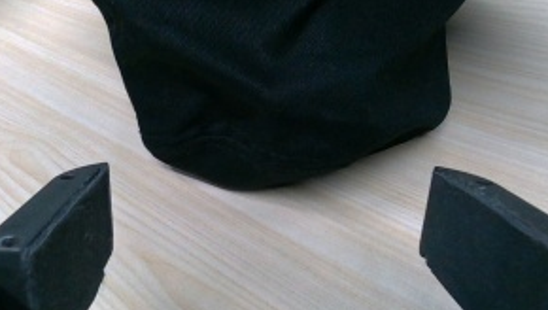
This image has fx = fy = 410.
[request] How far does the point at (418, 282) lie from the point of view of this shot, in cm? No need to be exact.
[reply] The point at (418, 282) sits about 15 cm away.
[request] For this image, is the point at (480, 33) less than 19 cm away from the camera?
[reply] No.
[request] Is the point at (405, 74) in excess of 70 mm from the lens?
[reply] Yes.
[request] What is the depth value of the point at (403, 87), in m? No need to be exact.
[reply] It's 0.18 m away.
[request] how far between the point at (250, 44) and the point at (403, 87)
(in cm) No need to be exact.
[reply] That's roughly 7 cm.
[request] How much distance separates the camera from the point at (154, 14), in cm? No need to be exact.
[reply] 14 cm, roughly.
